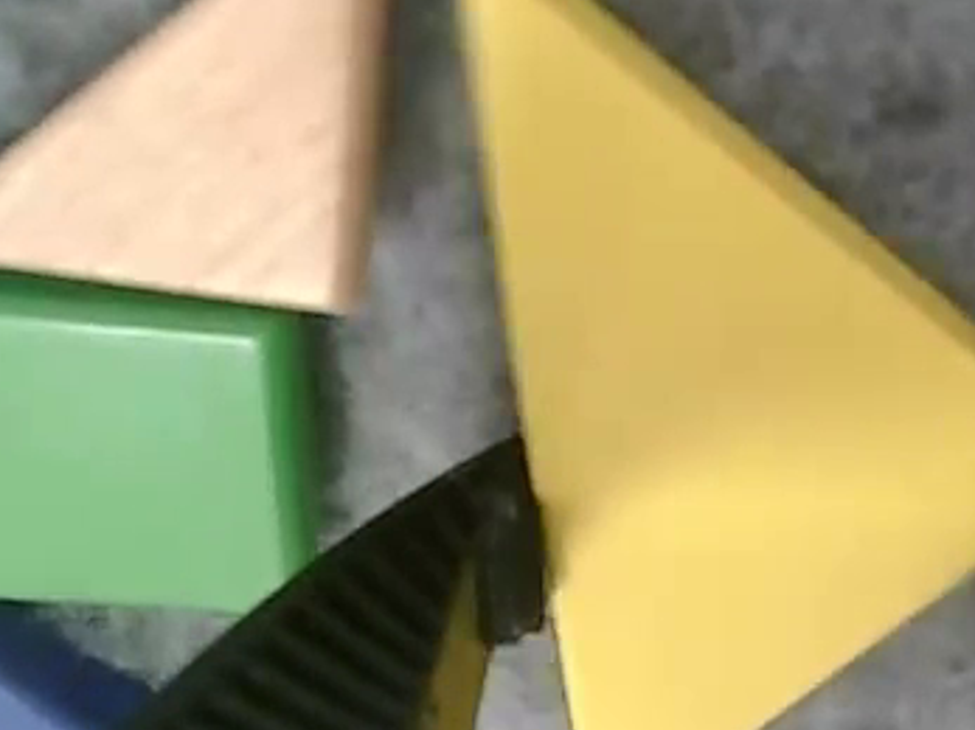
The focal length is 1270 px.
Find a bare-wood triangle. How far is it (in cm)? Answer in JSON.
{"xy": [212, 155], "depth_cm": 9.1}
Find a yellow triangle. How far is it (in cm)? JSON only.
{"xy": [717, 369], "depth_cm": 10.0}
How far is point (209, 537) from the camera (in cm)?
11.2
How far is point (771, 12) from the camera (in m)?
0.09
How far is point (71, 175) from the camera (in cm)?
9.3
